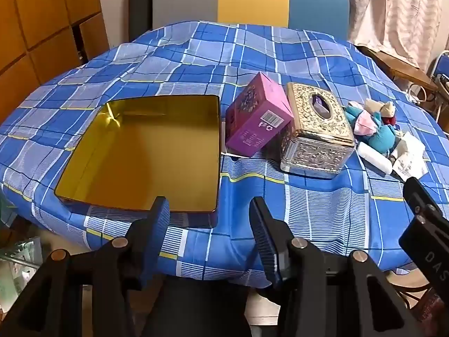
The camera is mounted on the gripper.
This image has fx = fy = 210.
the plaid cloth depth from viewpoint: 29.5 centimetres
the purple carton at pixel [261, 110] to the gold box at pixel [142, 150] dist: 24.3 centimetres
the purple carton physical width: 14.5 centimetres
